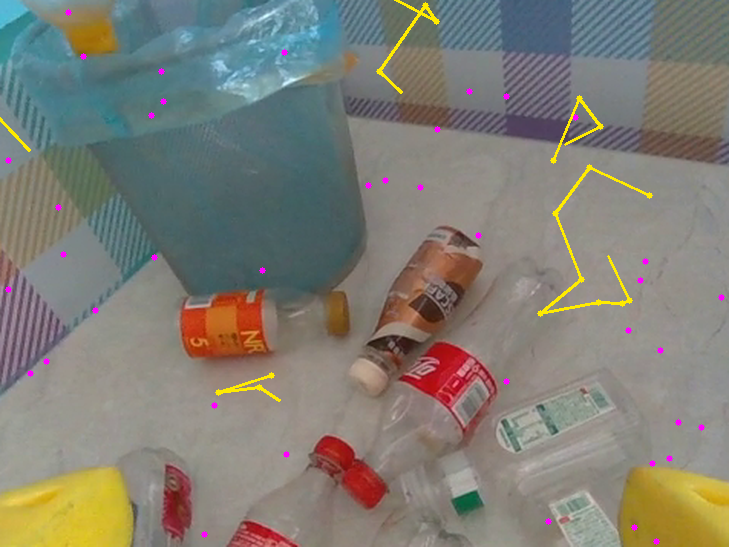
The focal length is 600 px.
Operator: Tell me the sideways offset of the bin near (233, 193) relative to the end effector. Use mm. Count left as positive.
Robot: +108
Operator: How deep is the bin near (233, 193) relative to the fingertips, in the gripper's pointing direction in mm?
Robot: 392
